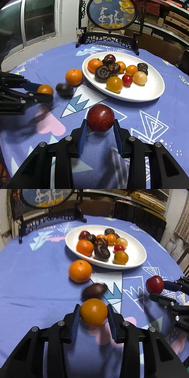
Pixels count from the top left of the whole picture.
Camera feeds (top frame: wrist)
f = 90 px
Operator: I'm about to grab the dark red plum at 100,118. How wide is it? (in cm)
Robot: The estimated width of the dark red plum at 100,118 is 3.6 cm.
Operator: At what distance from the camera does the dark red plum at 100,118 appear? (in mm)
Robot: Measured from the camera, the dark red plum at 100,118 is 103 mm away.
